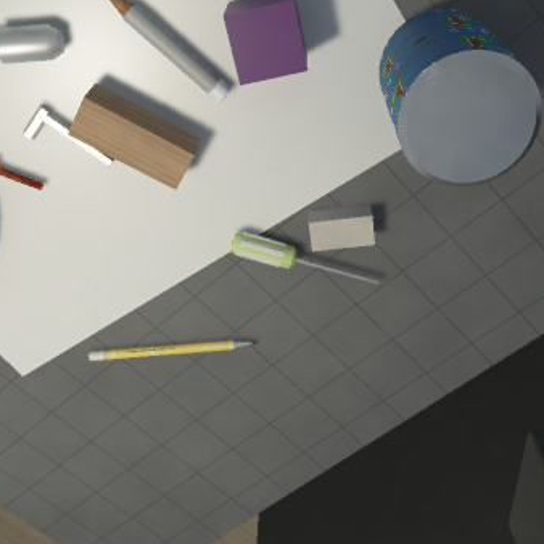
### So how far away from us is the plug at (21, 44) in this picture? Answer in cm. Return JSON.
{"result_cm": 45.8}

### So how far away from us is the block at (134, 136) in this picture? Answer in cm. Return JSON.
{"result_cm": 47.6}

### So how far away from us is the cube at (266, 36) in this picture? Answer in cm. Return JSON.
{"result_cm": 43.2}

